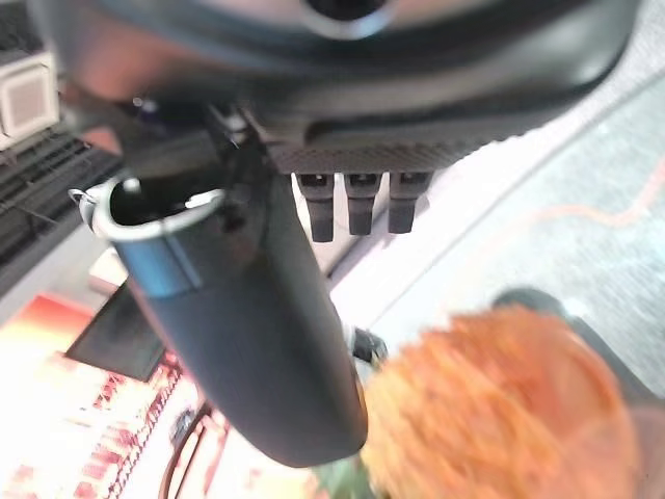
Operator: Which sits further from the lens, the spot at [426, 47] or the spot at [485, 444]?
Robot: spot at [485, 444]
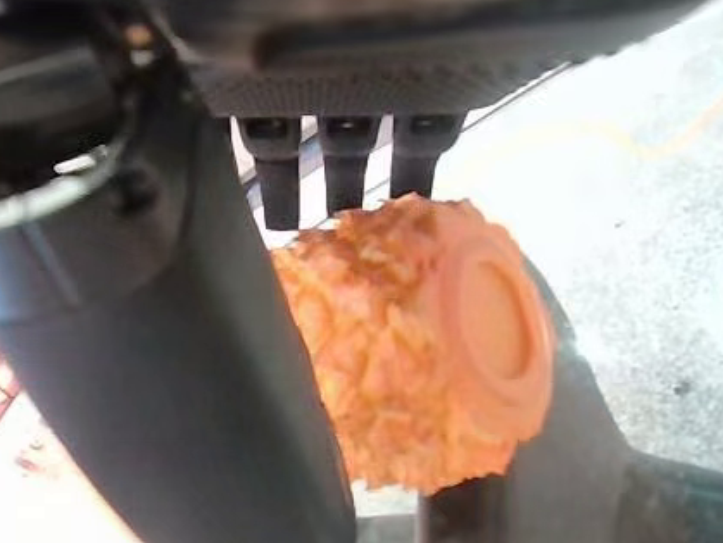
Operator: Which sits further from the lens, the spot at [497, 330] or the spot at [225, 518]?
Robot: spot at [497, 330]
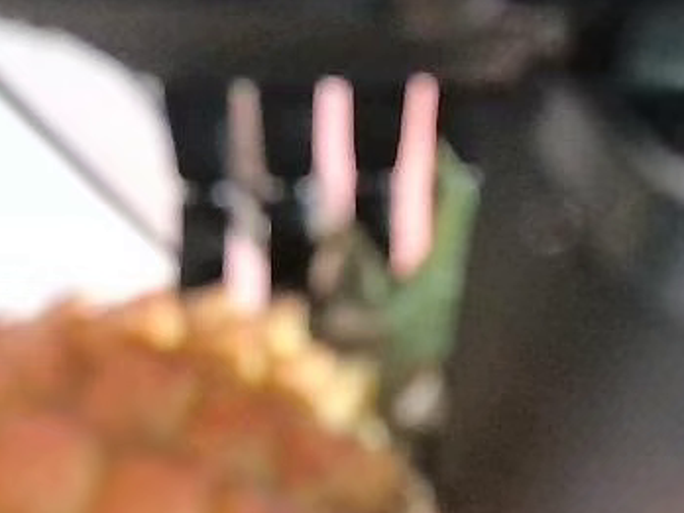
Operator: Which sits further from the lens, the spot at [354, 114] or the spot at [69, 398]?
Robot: spot at [354, 114]
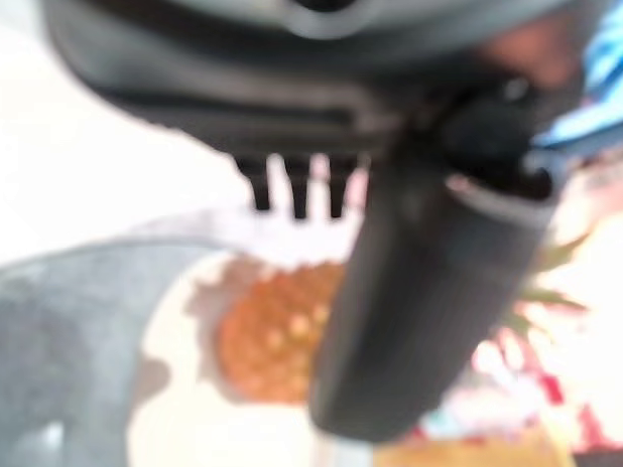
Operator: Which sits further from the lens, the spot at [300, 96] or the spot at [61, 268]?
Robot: spot at [61, 268]
